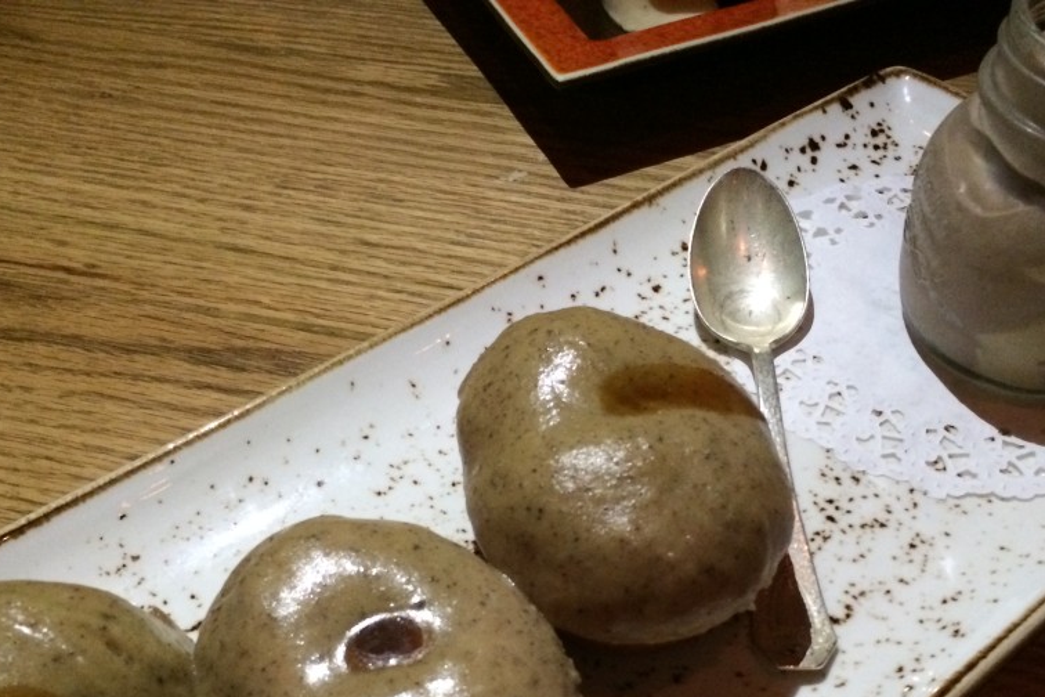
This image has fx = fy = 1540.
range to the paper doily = 39 cm
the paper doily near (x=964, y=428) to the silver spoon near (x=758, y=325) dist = 6 cm
